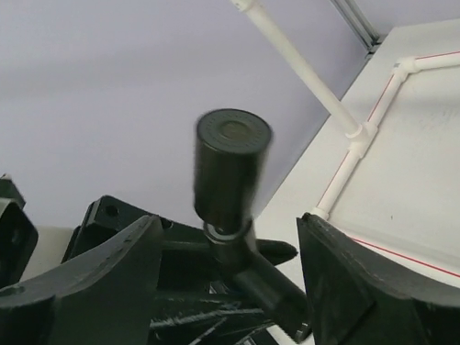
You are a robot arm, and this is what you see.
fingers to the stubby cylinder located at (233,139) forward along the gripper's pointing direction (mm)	12
